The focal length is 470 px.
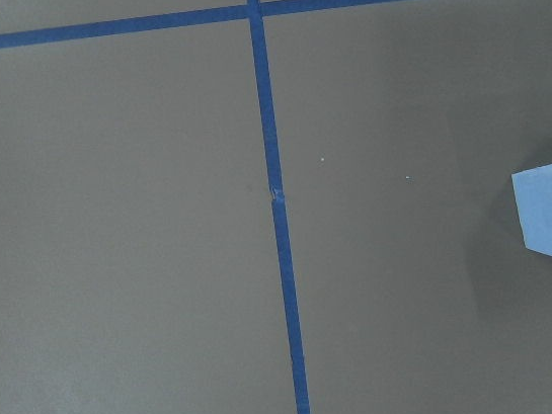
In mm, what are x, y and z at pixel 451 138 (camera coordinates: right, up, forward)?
(133, 52, 362)

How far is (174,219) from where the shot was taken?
35.3cm

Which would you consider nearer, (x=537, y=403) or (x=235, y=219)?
(x=235, y=219)

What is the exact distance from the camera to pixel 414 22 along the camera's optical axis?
1.163 feet

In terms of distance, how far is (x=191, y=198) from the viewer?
0.35 metres

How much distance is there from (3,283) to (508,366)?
397 mm

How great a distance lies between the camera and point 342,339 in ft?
1.21

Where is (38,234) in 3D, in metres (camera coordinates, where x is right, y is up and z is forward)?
(-0.178, -0.021, 0.348)

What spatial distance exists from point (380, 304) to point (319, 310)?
47 millimetres

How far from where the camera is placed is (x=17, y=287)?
13.76 inches

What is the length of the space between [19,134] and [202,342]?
0.680 ft

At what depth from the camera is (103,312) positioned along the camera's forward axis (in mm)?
354

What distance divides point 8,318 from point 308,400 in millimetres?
239

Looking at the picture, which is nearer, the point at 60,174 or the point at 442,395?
the point at 60,174

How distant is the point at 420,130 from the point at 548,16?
128mm

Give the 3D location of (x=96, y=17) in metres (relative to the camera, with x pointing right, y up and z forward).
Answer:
(-0.131, 0.138, 0.340)

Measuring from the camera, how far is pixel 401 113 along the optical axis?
1.176 ft

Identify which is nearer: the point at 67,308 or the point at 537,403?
the point at 67,308

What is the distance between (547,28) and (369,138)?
0.16m

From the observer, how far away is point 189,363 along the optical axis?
1.185ft

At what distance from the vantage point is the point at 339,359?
368 millimetres
